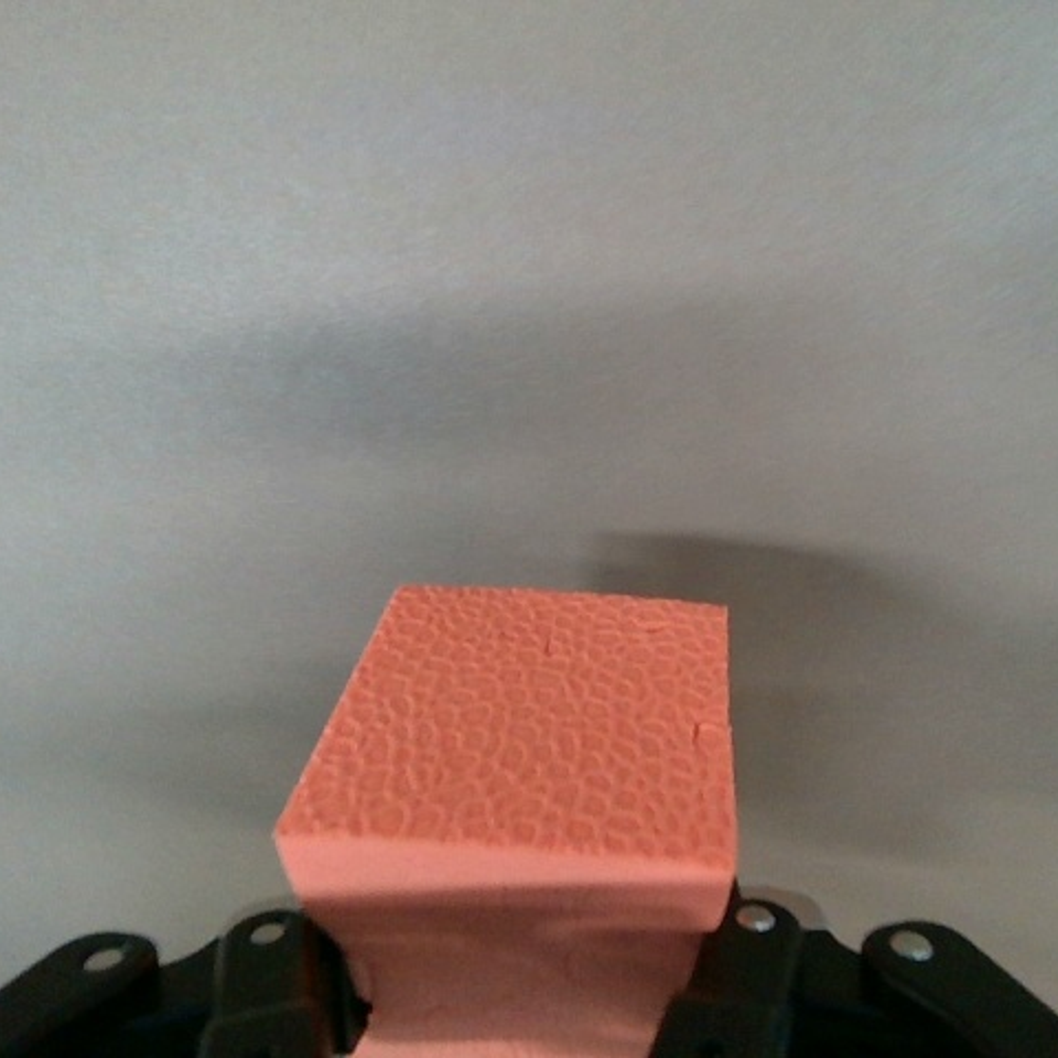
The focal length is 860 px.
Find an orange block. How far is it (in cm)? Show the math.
Position in the image: (508, 827)
Opposite edges: (281, 822), (735, 822)
Apparent span = 735 - 281 = 454 px
True span ≈ 5.8 cm
Depth = focal length · true span / apparent span = 860 · 5.8 / 454 = 11.0 cm
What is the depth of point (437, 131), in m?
0.180
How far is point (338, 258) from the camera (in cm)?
19.6
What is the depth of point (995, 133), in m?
0.158
